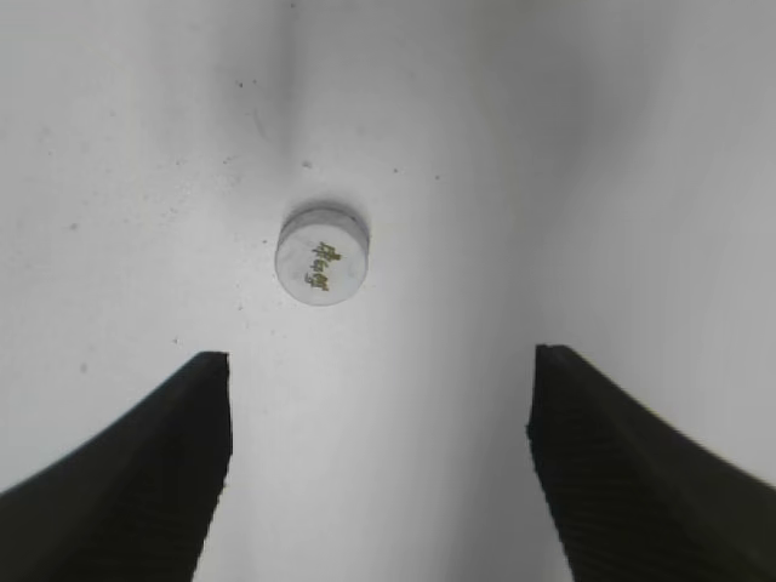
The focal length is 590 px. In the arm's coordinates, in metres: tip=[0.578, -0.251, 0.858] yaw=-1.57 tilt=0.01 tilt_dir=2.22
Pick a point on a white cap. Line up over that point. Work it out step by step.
White cap: at (321, 257)
Spot straight below the gripper: (382, 245)
Error right in the picture ≈ -0.019 m
Error up in the picture ≈ 0.001 m
Picture right, in the arm's axes = (cos(yaw), sin(yaw)) = (cos(-1.57), sin(-1.57)) = (0.001, -1.000)
Picture up, in the arm's axes = (-sin(yaw), cos(yaw)) = (1.000, 0.001)
Move = error right · picture right + error up · picture up = -0.019 · (0.001, -1.000) + 0.001 · (1.000, 0.001) = (0.001, 0.019) m
Target = tip + move = (0.578, -0.251) + (0.001, 0.019) = (0.579, -0.232) m
Length of the move = √(0.001² + 0.019²) = 0.019 m
Lined up before the move (within 0.02 m)? 0.019 < 0.02, so yes
